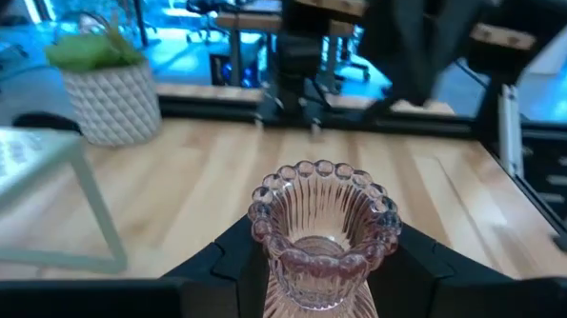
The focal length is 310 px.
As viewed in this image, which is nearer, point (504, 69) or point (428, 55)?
point (428, 55)

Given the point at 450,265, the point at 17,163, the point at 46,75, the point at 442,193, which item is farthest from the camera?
the point at 46,75

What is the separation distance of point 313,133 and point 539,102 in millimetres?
3275

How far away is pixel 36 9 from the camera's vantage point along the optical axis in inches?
170.51

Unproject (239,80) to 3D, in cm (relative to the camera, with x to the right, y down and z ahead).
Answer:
(-26.3, -47.2, 186.9)

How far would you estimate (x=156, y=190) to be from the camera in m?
0.434

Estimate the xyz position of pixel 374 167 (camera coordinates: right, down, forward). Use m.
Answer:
(0.145, 0.013, 0.494)

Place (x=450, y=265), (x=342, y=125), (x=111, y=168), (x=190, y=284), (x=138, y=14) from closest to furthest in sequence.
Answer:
1. (x=190, y=284)
2. (x=450, y=265)
3. (x=111, y=168)
4. (x=342, y=125)
5. (x=138, y=14)

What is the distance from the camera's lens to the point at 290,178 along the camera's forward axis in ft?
0.292

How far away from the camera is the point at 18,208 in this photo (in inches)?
15.60

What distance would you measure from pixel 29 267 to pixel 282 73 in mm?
441

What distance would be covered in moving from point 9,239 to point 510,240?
58.8 centimetres

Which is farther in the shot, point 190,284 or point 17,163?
point 17,163

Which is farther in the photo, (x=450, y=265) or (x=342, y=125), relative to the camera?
(x=342, y=125)

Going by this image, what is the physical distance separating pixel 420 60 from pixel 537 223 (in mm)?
357

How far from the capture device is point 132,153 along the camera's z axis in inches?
20.23

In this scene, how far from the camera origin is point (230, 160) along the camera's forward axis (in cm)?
50.3

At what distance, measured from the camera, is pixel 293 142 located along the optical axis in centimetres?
56.0

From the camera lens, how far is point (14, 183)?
0.630 feet

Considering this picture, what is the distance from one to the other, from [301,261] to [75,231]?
39.4 cm

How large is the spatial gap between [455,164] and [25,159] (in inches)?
21.68

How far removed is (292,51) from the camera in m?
0.520

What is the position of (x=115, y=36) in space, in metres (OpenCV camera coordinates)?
(-0.272, -0.198, 0.504)
